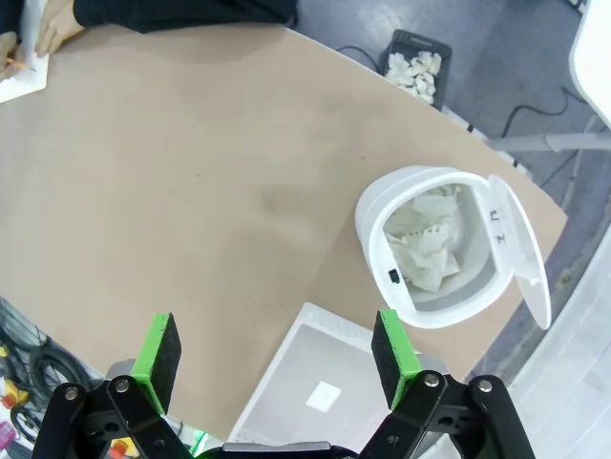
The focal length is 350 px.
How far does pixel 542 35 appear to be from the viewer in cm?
106.5

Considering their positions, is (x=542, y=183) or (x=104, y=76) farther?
(x=542, y=183)

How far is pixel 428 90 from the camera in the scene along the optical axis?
1.138 m

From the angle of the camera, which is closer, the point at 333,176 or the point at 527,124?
the point at 333,176

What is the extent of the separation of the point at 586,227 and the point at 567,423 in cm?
88.7

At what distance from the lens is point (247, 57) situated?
368 millimetres

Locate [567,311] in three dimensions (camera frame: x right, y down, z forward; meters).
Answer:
(1.213, 0.338, 1.263)

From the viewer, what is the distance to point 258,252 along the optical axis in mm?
425

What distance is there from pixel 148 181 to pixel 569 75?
166.4 cm

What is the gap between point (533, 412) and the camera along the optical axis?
1.135 metres

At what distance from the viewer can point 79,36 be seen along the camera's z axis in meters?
0.360

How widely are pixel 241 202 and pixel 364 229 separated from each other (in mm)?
158

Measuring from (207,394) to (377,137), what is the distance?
439 mm

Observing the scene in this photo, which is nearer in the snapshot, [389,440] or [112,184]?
[389,440]

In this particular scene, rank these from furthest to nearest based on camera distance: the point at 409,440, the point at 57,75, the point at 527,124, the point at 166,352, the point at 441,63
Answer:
the point at 527,124, the point at 441,63, the point at 57,75, the point at 166,352, the point at 409,440

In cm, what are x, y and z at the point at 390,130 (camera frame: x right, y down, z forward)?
(9.9, -12.5, 38.2)

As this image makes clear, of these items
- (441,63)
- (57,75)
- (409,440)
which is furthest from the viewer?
(441,63)

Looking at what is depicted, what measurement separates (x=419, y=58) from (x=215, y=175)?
3.462 ft

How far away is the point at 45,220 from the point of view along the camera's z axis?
16.93 inches

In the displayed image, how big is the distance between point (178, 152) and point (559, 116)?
1.514 m

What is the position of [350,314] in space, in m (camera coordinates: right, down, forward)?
(0.058, 0.098, 0.439)

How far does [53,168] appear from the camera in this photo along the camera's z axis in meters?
0.410

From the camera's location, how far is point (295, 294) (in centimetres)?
43.6
